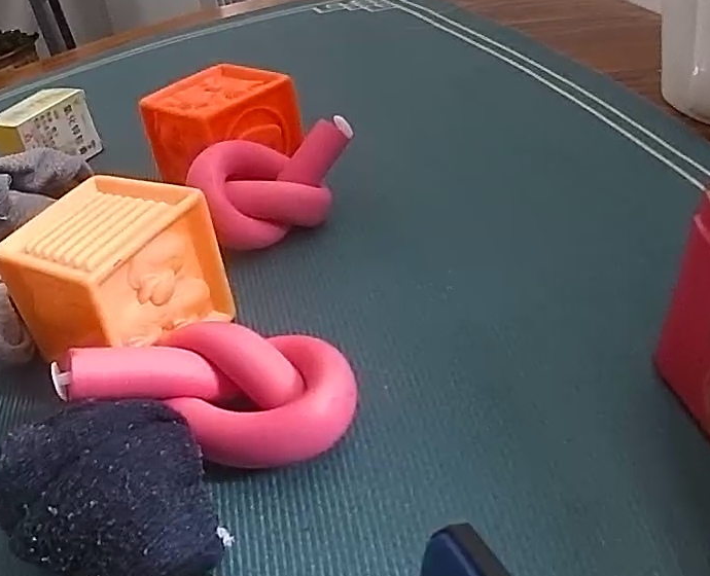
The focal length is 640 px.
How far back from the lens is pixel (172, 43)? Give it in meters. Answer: About 0.565 meters.
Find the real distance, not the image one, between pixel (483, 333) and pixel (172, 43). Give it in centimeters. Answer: 48.2 centimeters or so.
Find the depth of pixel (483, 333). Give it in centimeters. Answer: Close to 21.1 centimeters.
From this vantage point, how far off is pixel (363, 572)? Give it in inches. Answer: It's about 5.8 inches away.
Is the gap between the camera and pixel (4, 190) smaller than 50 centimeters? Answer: yes
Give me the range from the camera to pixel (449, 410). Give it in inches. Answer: Close to 7.3 inches.
